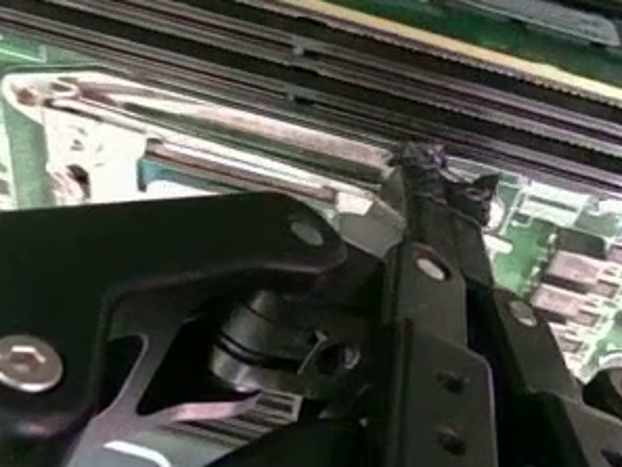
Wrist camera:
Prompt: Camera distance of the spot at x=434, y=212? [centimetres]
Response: The spot at x=434, y=212 sits about 14.0 centimeters away.

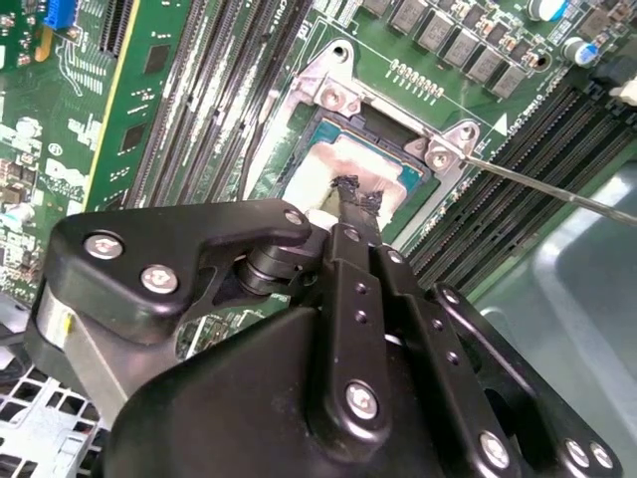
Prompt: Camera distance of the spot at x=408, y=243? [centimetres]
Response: The spot at x=408, y=243 sits about 17.8 centimeters away.

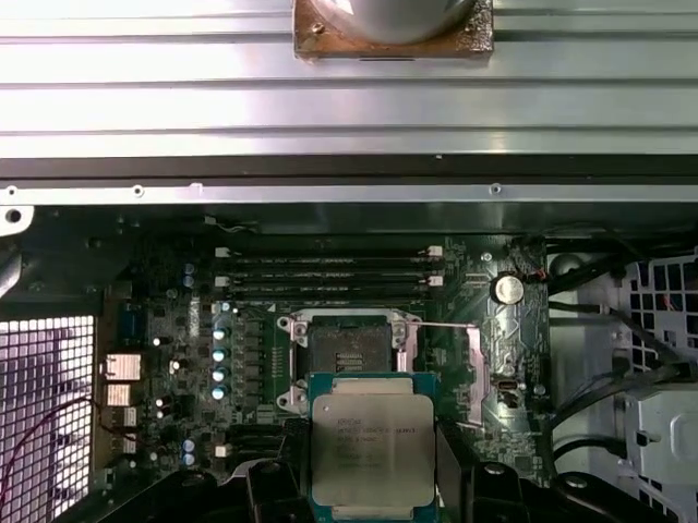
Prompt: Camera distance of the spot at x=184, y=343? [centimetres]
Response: The spot at x=184, y=343 sits about 31.0 centimeters away.

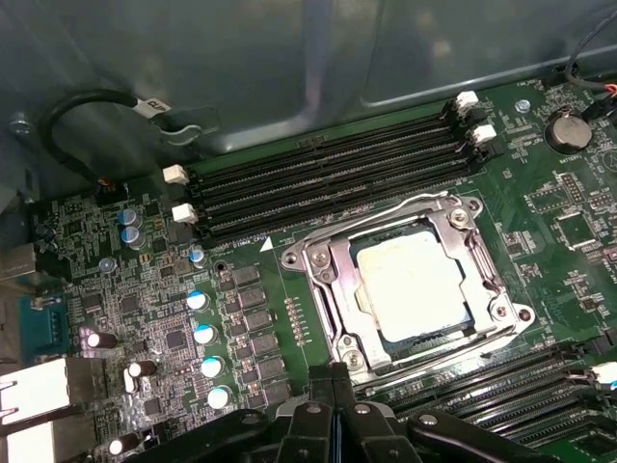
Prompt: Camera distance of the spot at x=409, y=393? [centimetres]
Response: The spot at x=409, y=393 sits about 16.0 centimeters away.

